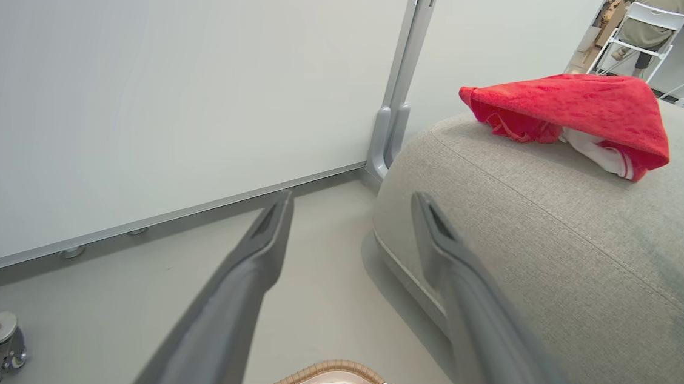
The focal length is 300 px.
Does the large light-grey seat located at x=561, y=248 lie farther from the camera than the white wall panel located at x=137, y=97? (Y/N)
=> N.
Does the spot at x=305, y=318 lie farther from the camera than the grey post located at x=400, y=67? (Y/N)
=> N.
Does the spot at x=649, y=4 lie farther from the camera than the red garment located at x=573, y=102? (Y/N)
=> Y.
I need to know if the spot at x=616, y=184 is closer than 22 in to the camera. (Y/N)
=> Y.
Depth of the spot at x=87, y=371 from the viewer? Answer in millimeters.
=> 403 mm from the camera.
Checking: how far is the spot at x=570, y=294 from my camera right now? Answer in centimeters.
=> Maybe 30.3 cm.
